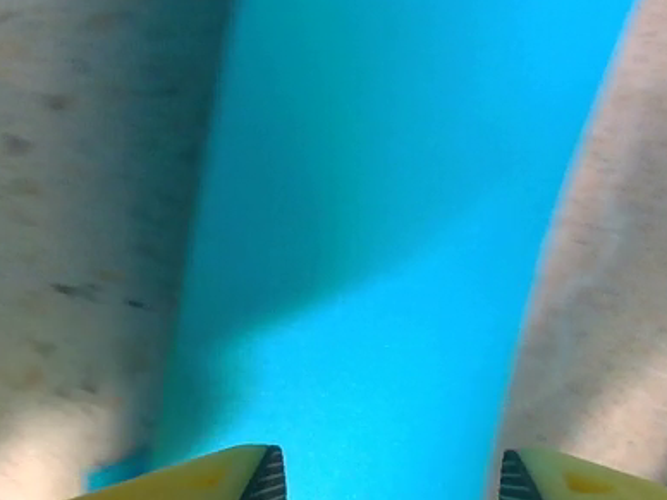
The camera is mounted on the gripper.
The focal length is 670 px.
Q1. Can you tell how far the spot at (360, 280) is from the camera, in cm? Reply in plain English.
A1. The spot at (360, 280) sits about 11.9 cm away.

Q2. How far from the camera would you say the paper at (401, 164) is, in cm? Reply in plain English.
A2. 11.5 cm or so.

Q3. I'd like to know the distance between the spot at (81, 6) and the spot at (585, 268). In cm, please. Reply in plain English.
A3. It comes to 17.2 cm.

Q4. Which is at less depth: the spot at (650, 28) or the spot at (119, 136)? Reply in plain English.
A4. The spot at (119, 136) is nearer the lens.

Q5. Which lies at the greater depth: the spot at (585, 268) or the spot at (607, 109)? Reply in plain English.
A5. The spot at (585, 268) is further.

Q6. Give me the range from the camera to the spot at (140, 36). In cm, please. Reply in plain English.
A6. 8.9 cm.

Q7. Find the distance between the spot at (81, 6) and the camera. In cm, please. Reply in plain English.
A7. The camera is 8.3 cm from the spot at (81, 6).

